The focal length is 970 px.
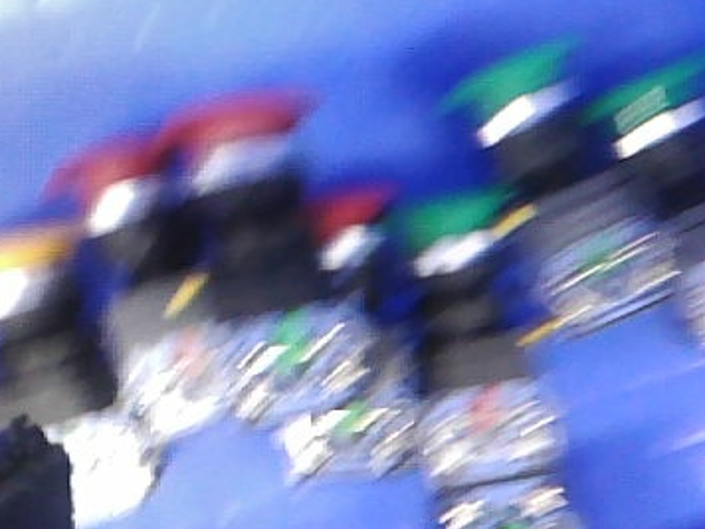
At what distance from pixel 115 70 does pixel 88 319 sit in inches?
2.78

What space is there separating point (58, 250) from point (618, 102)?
15.6 centimetres

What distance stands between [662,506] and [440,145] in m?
0.129

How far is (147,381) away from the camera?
9.41 inches

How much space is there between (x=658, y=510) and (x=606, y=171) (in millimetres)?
109

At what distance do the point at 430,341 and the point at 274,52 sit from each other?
9.4 centimetres

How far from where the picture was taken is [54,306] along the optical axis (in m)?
0.245

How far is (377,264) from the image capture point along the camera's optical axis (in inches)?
9.86

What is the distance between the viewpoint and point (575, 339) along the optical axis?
29.0 cm

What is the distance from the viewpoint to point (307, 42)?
0.915ft

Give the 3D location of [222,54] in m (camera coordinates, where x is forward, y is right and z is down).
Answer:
(0.277, -0.036, -0.059)

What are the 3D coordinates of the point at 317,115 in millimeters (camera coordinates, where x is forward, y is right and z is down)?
(276, -10, -42)

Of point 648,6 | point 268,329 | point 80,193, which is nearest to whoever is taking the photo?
point 268,329

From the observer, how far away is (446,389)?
248 mm

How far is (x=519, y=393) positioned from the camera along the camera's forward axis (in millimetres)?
248

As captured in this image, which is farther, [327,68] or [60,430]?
[327,68]

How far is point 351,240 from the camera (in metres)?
0.245

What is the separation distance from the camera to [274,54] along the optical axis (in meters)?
0.278

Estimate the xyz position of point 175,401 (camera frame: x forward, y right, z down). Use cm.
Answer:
(24.0, -4.3, 3.3)

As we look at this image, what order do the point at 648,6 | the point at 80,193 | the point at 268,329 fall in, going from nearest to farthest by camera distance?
the point at 268,329
the point at 80,193
the point at 648,6

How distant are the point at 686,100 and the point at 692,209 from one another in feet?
0.106

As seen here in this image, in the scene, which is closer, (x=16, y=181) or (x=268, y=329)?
(x=268, y=329)

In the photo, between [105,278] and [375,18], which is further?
[375,18]
